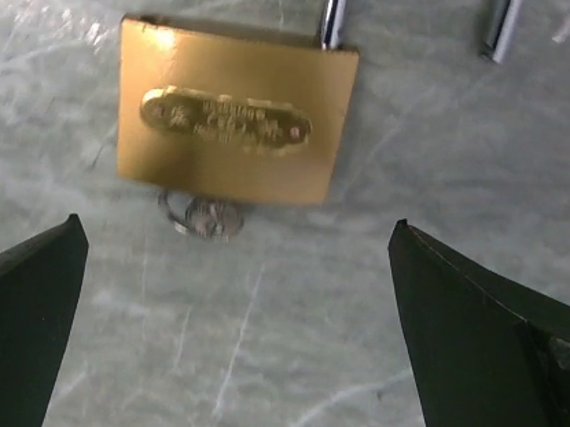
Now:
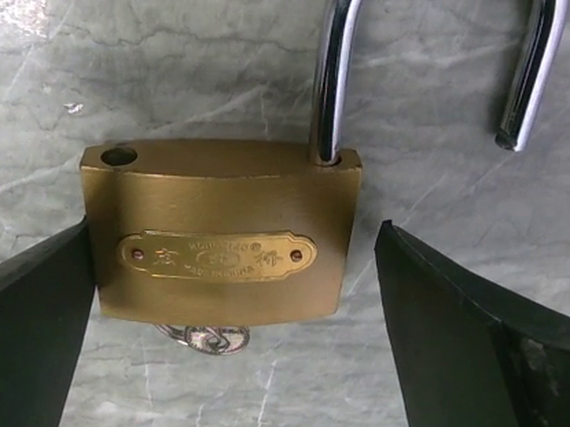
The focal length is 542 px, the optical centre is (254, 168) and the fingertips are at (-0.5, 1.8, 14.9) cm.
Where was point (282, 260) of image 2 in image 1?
[282, 134]
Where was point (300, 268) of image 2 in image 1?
[296, 146]
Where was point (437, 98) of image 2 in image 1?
[430, 9]
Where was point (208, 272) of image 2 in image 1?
[216, 136]
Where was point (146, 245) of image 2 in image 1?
[166, 100]
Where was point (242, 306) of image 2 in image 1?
[242, 180]
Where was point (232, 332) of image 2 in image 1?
[229, 216]
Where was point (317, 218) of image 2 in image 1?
[317, 99]
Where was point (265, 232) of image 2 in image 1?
[271, 102]
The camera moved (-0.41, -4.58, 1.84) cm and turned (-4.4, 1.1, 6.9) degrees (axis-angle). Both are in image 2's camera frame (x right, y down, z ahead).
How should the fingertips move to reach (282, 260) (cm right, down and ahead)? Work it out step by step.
Same point in image 1: (282, 134)
Lens distortion: small
Without the rotation = (282, 134) rotated by (4.4, -1.1, -6.9) degrees = (265, 90)
Disparity in y = 90 - 260 = -170 px
Pixels from centre = 90 - 168 = -78 px
Depth = (focal length × move down - pixels from centre × move ahead) / disparity = (542 × (-4.58) - (-78) × 1.84) / (-170) = (-2482.36 - (-143.52)) / (-170) = -2338.84 / (-170) = 13.8 cm
Right of the camera = (x - centre x) × depth / focal length = (282 - 254) × 13.8 / 542 = 0.7 cm
Down from the camera = (y - centre y) × depth / focal length = (260 - 168) × 13.8 / 542 = 2.3 cm
Offset = (right, down, depth) - fingertips = (0.7, 2.3, 13.8) - (-0.5, 1.8, 14.9) = (1.2, 0.5, -1.1) cm
Between the fingers? yes
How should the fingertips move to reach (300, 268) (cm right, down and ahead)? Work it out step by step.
Same point in image 1: (296, 146)
Lens distortion: small
Without the rotation = (296, 146) rotated by (4.4, -1.1, -6.9) degrees = (280, 100)
Disparity in y = 100 - 268 = -168 px
Pixels from centre = 100 - 168 = -68 px
Depth = (focal length × move down - pixels from centre × move ahead) / disparity = (542 × (-4.58) - (-68) × 1.84) / (-168) = (-2482.36 - (-125.12)) / (-168) = -2357.24 / (-168) = 14.0 cm
Right of the camera = (x - centre x) × depth / focal length = (300 - 254) × 14.0 / 542 = 1.2 cm
Down from the camera = (y - centre y) × depth / focal length = (268 - 168) × 14.0 / 542 = 2.6 cm
Offset = (right, down, depth) - fingertips = (1.2, 2.6, 14.0) - (-0.5, 1.8, 14.9) = (1.7, 0.8, -0.9) cm
Between the fingers? yes
